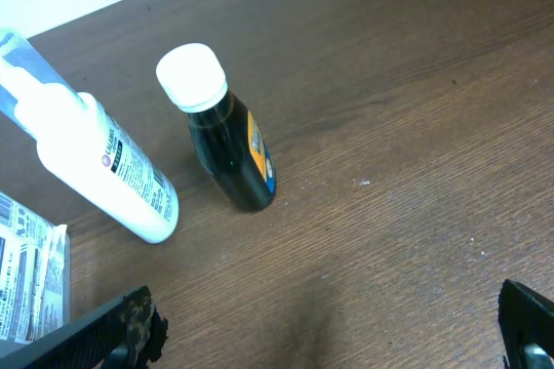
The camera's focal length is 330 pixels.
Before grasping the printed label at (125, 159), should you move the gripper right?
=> No
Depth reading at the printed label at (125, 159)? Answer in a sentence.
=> It's roughly 7.5 in from the lens.
